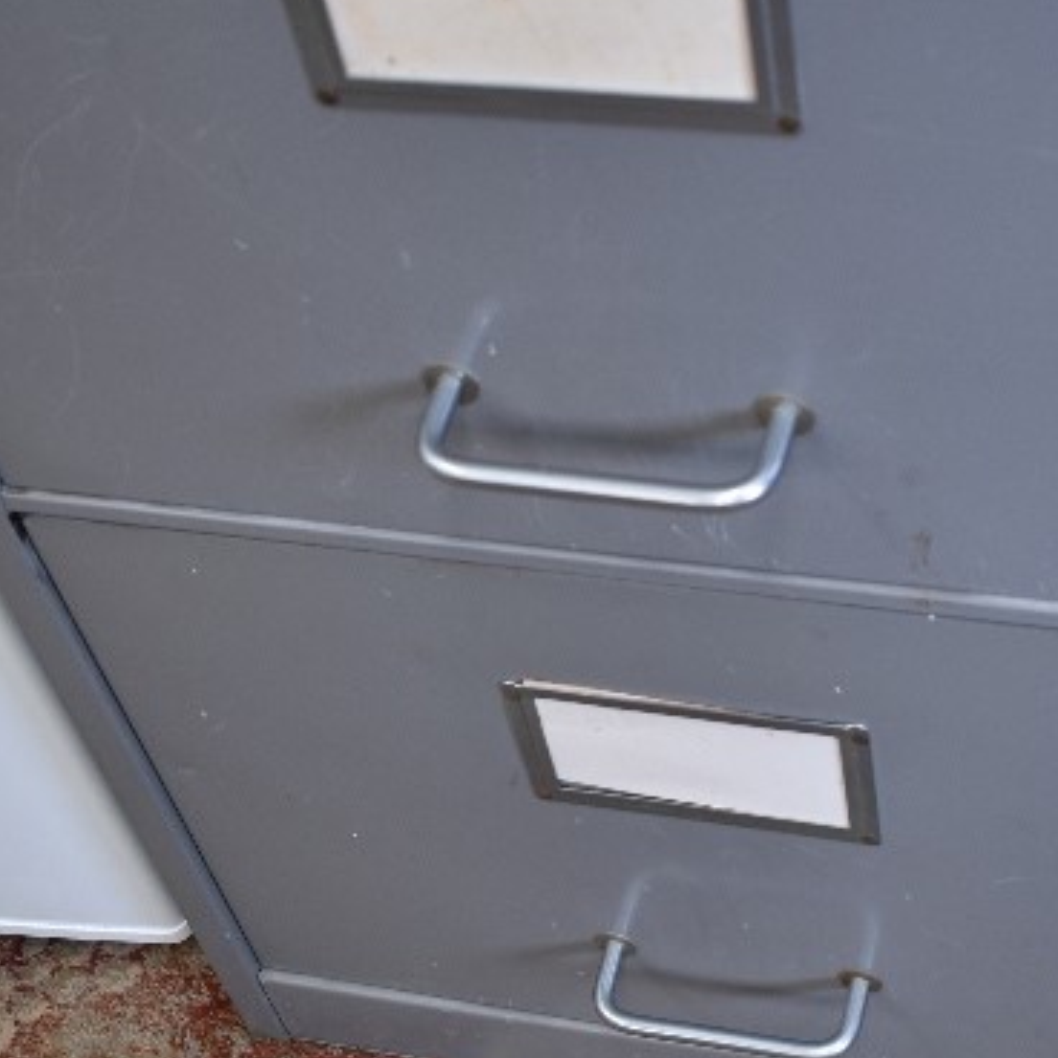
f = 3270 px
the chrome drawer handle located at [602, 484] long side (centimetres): 9
